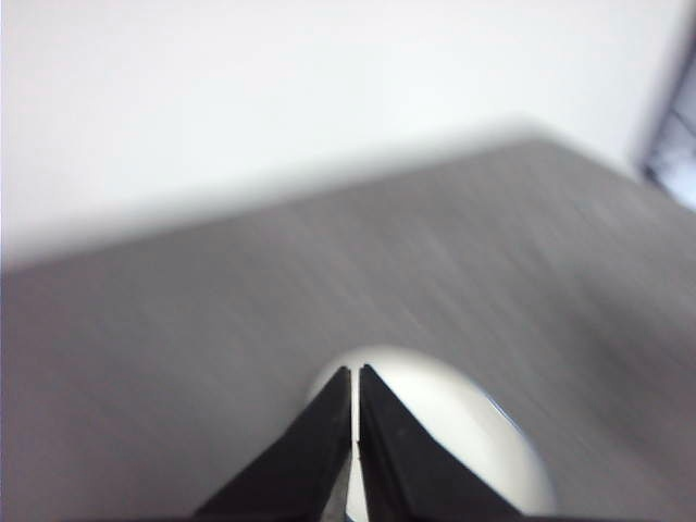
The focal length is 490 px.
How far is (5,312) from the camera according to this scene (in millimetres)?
551

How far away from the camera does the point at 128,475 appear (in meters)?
0.408

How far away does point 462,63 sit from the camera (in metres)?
0.854

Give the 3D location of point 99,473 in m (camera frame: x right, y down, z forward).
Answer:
(-0.211, 0.174, 0.408)

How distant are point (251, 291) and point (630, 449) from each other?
17.29 inches

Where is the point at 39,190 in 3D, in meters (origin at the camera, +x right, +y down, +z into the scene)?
(-0.407, -0.091, 0.639)

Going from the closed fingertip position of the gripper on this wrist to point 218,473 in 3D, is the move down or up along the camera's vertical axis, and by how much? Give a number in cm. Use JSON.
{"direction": "down", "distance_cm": 14.9}

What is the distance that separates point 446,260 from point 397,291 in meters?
0.110

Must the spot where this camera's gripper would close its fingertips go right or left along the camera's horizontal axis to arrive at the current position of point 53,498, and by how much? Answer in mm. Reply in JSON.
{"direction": "left", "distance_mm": 237}

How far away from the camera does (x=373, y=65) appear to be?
0.789 metres

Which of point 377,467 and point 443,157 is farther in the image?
point 443,157

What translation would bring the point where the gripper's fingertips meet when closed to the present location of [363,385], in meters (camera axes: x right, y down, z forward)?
(0.001, -0.003, -0.015)

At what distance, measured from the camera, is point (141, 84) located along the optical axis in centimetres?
63.6

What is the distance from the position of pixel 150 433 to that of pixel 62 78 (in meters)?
0.428

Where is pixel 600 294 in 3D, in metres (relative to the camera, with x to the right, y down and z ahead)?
(0.330, 0.044, 0.670)

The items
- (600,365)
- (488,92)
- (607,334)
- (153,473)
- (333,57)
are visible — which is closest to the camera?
(153,473)

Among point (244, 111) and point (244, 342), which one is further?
point (244, 111)

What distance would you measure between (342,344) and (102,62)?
44.4 centimetres

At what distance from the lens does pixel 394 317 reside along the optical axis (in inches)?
23.41

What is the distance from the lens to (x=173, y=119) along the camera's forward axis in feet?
2.229

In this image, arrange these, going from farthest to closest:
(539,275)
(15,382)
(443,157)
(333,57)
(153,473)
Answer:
(443,157)
(333,57)
(539,275)
(15,382)
(153,473)

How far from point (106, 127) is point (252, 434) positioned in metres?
0.446

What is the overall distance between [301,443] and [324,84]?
2.454 ft

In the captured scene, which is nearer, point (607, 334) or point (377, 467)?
point (377, 467)

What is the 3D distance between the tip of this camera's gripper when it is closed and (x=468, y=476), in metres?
0.051

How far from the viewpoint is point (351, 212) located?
807 millimetres

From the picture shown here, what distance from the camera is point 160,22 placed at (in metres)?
0.608
